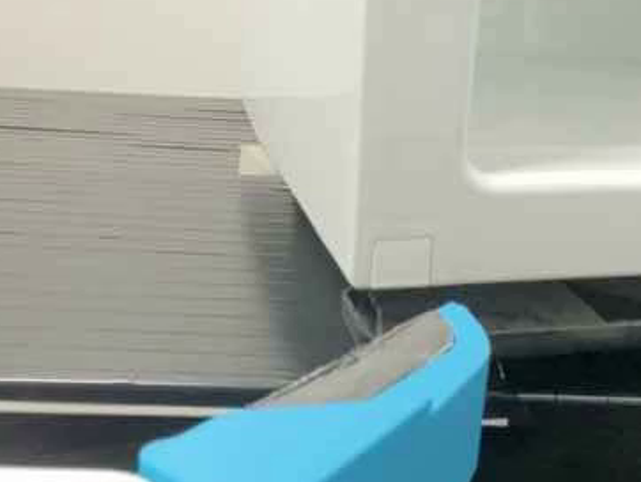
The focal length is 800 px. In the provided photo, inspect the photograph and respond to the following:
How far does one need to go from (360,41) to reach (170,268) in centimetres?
18.4

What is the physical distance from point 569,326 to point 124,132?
468 mm

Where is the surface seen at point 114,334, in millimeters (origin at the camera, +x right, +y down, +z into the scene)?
(-79, 36, 311)

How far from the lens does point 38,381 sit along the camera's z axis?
0.275 m

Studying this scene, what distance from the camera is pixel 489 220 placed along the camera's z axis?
0.811 ft

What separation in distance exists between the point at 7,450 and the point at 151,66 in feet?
2.147

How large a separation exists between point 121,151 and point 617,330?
41.5 centimetres

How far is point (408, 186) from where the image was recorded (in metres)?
0.240

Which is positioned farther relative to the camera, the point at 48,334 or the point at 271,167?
the point at 271,167

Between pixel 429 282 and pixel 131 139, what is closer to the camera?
pixel 429 282

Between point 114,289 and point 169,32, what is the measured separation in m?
0.578

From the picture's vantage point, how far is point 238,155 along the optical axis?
1.938 ft

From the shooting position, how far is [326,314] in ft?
1.088

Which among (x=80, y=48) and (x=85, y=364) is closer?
(x=85, y=364)

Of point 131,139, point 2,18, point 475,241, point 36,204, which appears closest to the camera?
point 475,241

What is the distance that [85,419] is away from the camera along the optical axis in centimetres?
28.1

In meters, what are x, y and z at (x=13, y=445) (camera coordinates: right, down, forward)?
(-0.108, 0.072, 0.288)

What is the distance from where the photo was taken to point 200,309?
0.334 meters

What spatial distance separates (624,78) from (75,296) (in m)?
0.351

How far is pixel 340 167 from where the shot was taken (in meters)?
0.255

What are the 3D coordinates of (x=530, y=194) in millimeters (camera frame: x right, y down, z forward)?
(65, -15, 246)

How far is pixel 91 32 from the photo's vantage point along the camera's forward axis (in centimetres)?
86.8

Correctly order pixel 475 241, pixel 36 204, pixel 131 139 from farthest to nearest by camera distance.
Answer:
pixel 131 139
pixel 36 204
pixel 475 241
